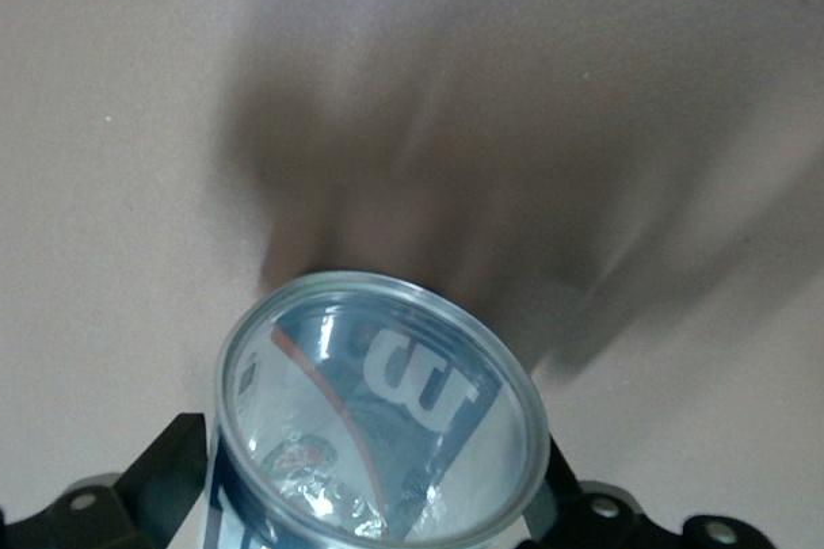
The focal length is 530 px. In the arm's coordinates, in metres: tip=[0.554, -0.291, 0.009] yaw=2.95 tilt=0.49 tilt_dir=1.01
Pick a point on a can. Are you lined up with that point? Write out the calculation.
Can: pixel (382, 441)
Where the gripper would land: (361, 448)
Gap right in the picture ≈ 0.008 m
Gap up in the picture ≈ 0.010 m
Picture right, in the arm's axes = (cos(yaw), sin(yaw)) = (cos(2.95), sin(2.95)) = (-0.982, 0.190)
Picture up, in the arm's axes = (-sin(yaw), cos(yaw)) = (-0.190, -0.982)
Move = gap right × picture right + gap up × picture up = 0.008 × (-0.982, 0.190) + 0.010 × (-0.190, -0.982) = (-0.010, -0.008) m
Goal = tip + move = (0.554, -0.291) + (-0.010, -0.008) = (0.544, -0.299) m
Distance to move = √((-0.010)² + (-0.008)²) = 0.013 m
Lined up (within 0.02 m)? 0.013 < 0.02, so yes
